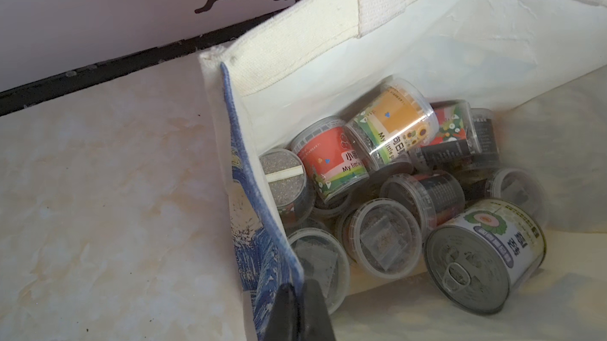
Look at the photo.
> How far does the TCP still need to travel forward to reach the level of the metal pull-tab tin located at column 484, row 261?
about 11.5 centimeters
> I need to line up with the metal pull-tab tin located at column 484, row 261. How far sideways?
right by 16.6 centimeters
